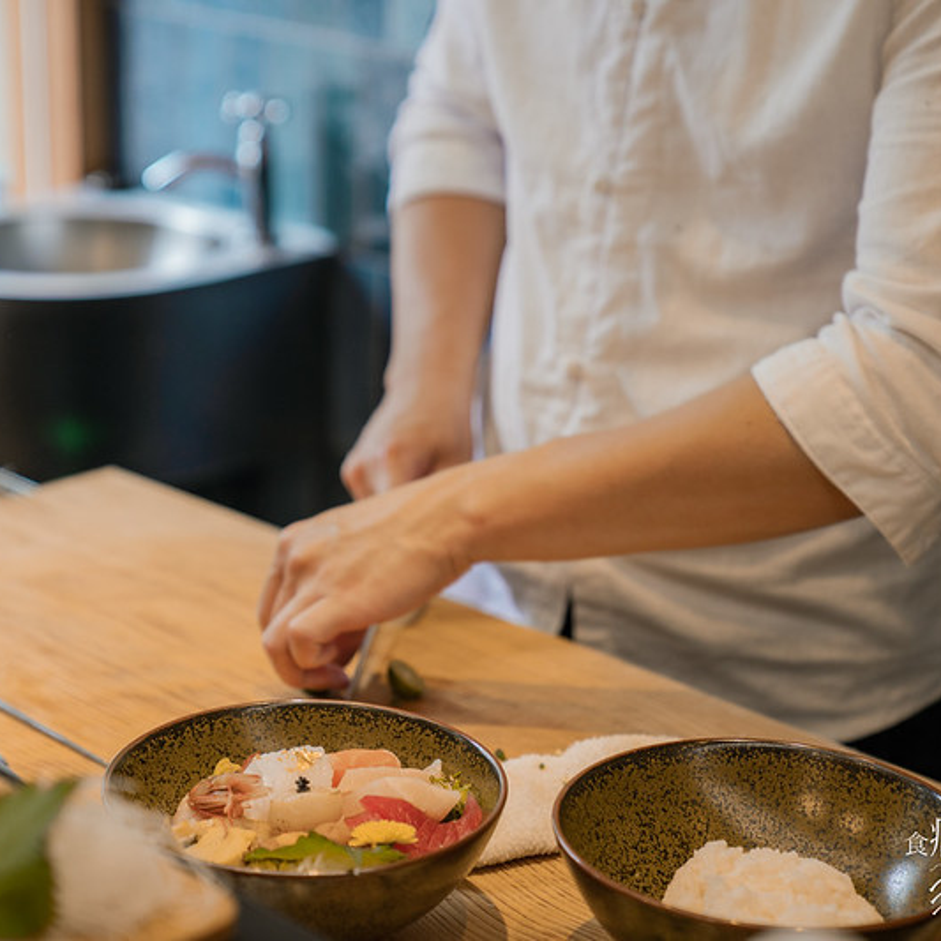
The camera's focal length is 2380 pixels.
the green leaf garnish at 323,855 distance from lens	94 cm
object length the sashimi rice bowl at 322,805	16 cm
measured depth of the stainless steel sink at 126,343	231 cm
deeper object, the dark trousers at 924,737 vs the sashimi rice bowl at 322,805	the dark trousers
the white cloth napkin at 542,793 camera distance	110 cm
